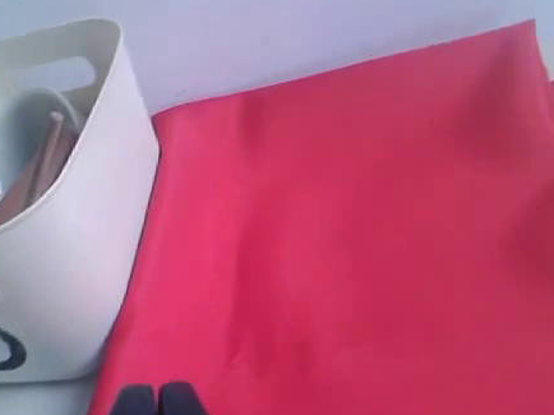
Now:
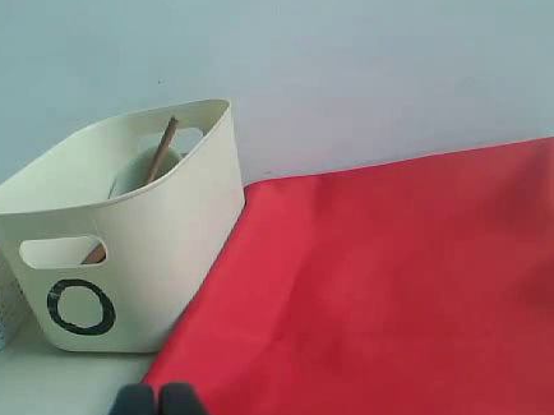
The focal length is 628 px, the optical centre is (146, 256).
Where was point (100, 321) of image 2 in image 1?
[8, 357]
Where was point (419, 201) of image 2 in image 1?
[368, 125]
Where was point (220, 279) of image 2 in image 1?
[147, 274]
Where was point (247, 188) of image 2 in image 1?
[157, 120]
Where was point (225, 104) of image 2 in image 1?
[115, 28]
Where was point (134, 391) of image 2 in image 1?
on the gripper
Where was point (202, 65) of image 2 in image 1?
out of view
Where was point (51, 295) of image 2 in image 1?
out of view
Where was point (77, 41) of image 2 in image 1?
out of view
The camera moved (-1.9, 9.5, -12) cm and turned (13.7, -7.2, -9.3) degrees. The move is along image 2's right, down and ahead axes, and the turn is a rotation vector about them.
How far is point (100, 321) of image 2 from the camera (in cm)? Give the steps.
Same point in image 1: (8, 357)
Lens distortion: small
Without the rotation = (8, 357) rotated by (-13.7, 7.2, 9.3) degrees = (55, 497)
Parallax in y = 497 - 321 = 176 px
Pixels from centre = 497 - 256 = 241 px
Depth = (focal length * move down - pixels from centre * move ahead) / parallax = (628 * 9.5 - 241 * (-12)) / 176 = (5966 - (-2892)) / 176 = 8858 / 176 = 50.3 cm
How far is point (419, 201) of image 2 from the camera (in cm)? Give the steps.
Same point in image 1: (368, 125)
Lens distortion: small
Without the rotation = (368, 125) rotated by (-13.7, 7.2, 9.3) degrees = (464, 319)
Parallax in y = 319 - 201 = 118 px
Pixels from centre = 319 - 256 = 63 px
Depth = (focal length * move down - pixels from centre * move ahead) / parallax = (628 * 9.5 - 63 * (-12)) / 118 = (5966 - (-756)) / 118 = 6722 / 118 = 57.0 cm
